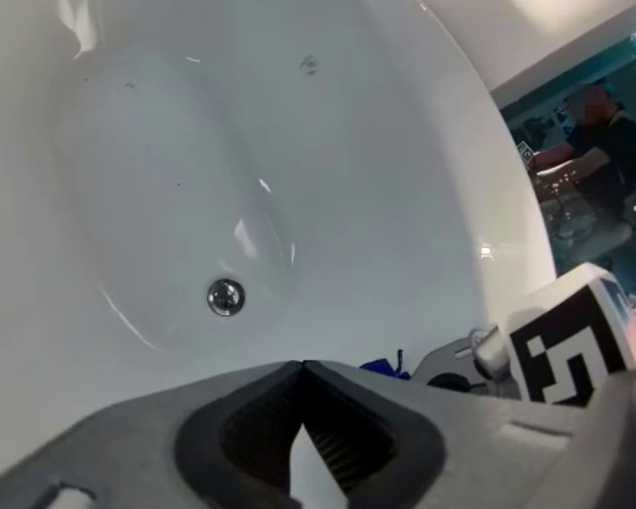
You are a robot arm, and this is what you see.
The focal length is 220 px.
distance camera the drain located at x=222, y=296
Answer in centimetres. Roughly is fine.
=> The depth is 36 centimetres.
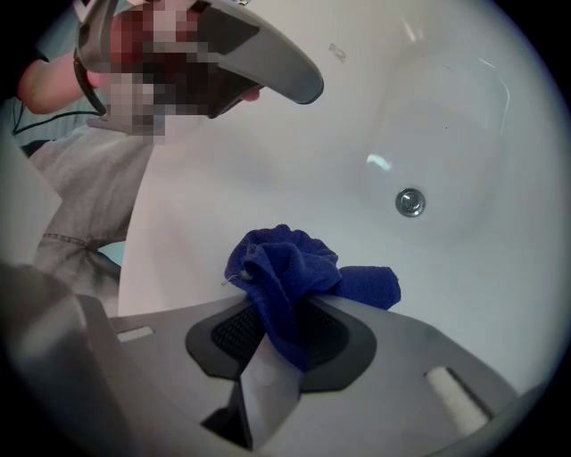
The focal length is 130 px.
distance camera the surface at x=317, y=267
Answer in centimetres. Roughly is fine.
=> The depth is 10 centimetres.
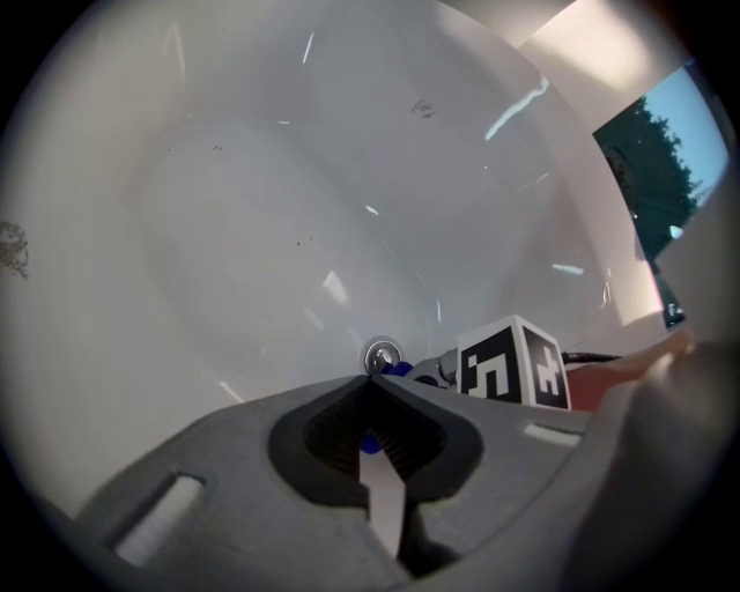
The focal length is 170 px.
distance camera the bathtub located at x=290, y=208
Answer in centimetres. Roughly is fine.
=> The depth is 28 centimetres.
